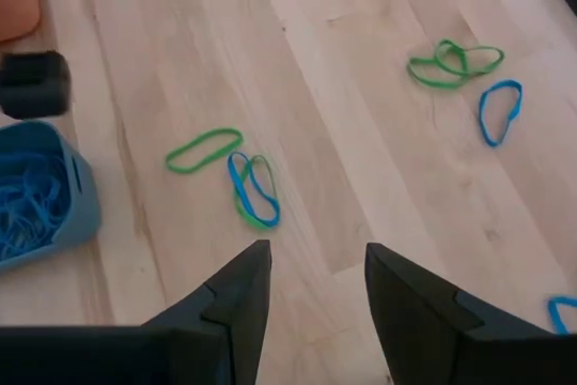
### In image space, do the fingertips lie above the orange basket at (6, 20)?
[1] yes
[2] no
[2] no

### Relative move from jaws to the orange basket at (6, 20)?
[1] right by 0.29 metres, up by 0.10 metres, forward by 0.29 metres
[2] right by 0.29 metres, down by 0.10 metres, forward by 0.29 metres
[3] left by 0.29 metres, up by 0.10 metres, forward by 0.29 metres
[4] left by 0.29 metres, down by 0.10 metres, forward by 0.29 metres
[3] left by 0.29 metres, up by 0.10 metres, forward by 0.29 metres

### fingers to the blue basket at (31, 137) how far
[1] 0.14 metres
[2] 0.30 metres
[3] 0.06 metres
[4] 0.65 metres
[2] 0.30 metres

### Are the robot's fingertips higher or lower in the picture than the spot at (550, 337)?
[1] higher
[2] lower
[1] higher

